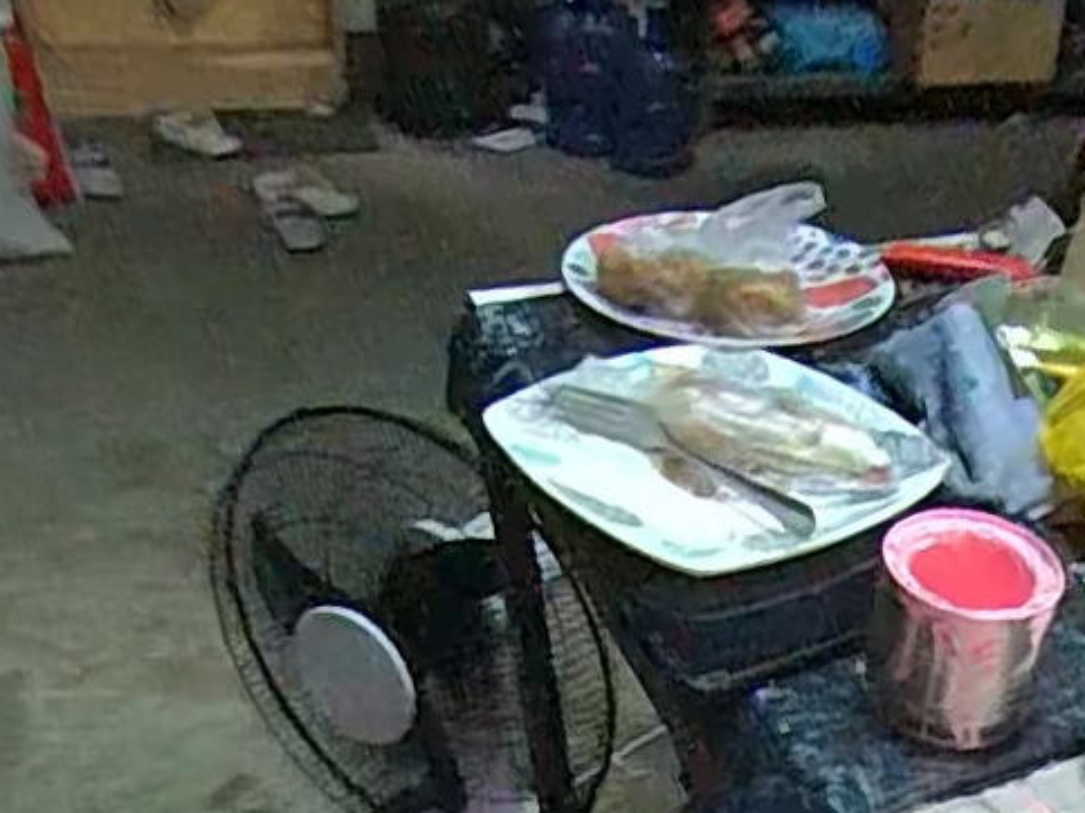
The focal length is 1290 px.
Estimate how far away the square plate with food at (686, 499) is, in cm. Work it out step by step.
Opposite edges: (482, 414), (951, 467)
True size: about 25.8 cm
Apparent size = sqrt((951 - 482)^2 + (467 - 414)^2) = 472 px
Distance = focal length * true size / apparent size = 1290 * 25.8 / 472 = 70.5 cm
